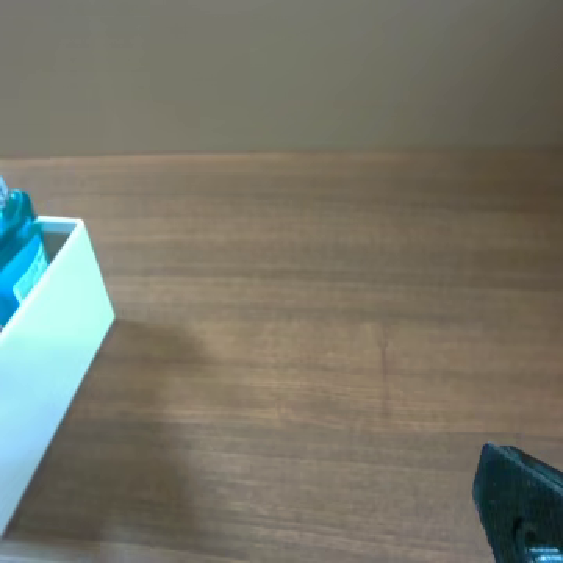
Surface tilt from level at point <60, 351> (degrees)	88
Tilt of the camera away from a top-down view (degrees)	48
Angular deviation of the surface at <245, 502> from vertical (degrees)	90
